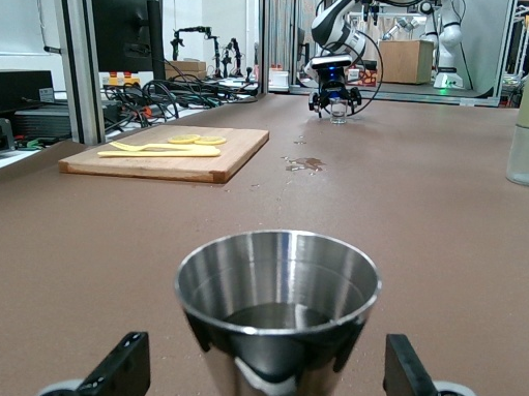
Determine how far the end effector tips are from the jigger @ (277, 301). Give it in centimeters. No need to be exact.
6 centimeters away.
